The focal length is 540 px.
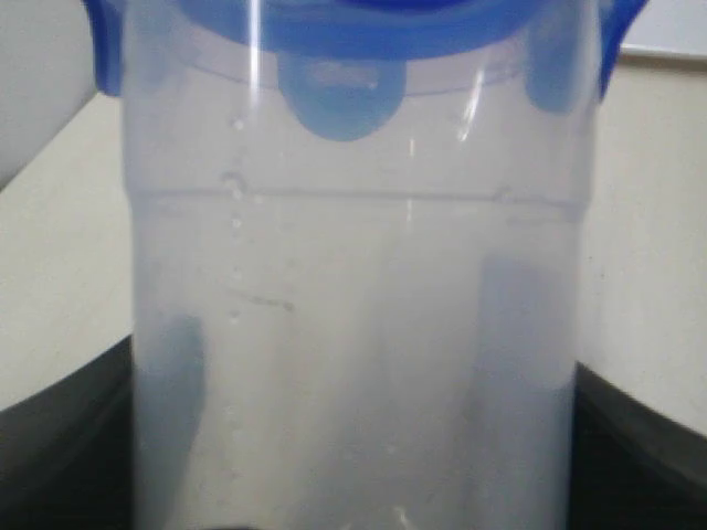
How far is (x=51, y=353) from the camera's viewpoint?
0.254 meters

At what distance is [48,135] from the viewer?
0.409 m

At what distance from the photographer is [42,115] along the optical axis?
1.324 ft

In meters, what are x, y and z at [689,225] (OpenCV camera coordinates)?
(0.125, -0.005, 0.202)

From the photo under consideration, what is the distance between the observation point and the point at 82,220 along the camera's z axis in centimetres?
32.4

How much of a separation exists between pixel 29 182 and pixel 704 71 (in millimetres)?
405

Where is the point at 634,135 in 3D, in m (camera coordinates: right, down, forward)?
(0.125, -0.046, 0.242)

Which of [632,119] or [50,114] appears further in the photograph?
[50,114]

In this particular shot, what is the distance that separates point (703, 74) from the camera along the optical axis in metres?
0.252

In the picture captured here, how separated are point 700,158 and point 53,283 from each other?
1.022 feet

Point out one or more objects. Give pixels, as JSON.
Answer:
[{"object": "clear container", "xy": [355, 331]}, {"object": "blue lid", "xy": [343, 32]}]

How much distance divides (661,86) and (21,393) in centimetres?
32.2

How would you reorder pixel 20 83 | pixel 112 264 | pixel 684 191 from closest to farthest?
pixel 684 191 → pixel 112 264 → pixel 20 83

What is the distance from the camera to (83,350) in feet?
0.817

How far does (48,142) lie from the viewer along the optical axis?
409 millimetres

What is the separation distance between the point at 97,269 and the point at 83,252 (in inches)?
0.88

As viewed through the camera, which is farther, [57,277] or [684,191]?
[57,277]

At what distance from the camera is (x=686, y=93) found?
248mm
